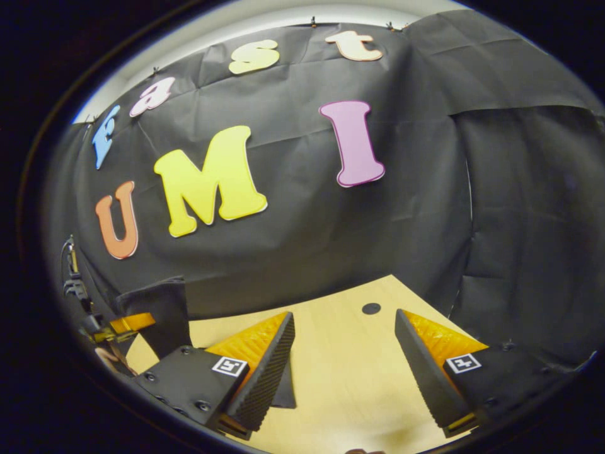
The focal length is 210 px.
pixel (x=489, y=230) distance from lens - 52.2 cm
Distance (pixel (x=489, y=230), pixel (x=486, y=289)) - 32.5 cm
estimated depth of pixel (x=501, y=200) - 44.5 cm
